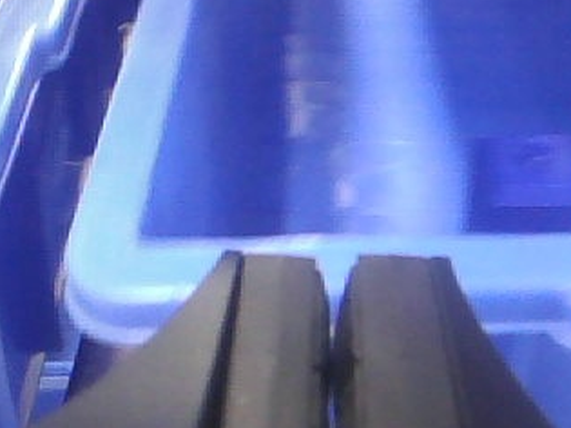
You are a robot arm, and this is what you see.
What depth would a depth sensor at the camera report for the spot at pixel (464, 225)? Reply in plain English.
Depth: 43.2 centimetres.
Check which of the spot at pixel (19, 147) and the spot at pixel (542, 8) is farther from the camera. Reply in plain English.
I'd go with the spot at pixel (542, 8).
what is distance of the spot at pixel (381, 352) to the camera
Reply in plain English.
Maybe 9.9 centimetres.
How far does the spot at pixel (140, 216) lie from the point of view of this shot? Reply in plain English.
Somewhere near 23.2 centimetres.
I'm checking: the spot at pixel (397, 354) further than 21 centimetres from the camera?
no
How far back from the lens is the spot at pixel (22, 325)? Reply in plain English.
Approximately 31.0 centimetres.
